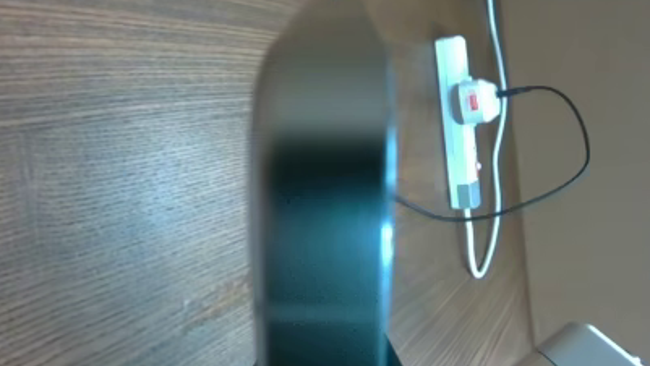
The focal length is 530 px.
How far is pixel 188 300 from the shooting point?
26.1cm

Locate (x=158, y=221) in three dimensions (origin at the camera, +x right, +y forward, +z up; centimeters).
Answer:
(-7.8, 24.8, -1.8)

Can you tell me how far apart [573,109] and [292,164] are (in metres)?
0.94

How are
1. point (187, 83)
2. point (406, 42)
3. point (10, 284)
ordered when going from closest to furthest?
1. point (10, 284)
2. point (187, 83)
3. point (406, 42)

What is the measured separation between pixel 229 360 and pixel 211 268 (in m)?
0.05

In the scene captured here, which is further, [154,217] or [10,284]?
[154,217]

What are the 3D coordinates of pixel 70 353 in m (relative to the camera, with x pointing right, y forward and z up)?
(-0.099, 0.208, -0.067)

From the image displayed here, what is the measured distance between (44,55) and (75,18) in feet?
0.07

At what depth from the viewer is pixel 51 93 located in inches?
8.13

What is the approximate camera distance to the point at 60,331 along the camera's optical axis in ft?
0.67

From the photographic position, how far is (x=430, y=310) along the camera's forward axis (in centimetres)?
53.6

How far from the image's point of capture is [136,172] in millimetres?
239

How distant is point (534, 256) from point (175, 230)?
2.702 ft

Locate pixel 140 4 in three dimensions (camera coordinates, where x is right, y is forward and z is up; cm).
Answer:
(-8.7, 24.6, 8.5)

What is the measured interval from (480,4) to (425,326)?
0.51 m

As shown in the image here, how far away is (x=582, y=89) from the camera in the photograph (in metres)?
0.87

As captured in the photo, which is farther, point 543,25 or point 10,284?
point 543,25

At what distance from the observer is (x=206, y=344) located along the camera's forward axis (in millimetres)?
271

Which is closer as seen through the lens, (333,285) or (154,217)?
(333,285)

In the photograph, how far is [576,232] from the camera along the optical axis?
2.962 ft

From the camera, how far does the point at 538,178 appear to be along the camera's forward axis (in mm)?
922

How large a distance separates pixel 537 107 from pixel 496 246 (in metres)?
0.28

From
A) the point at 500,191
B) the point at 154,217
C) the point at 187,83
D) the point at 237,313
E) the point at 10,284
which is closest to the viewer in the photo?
the point at 10,284
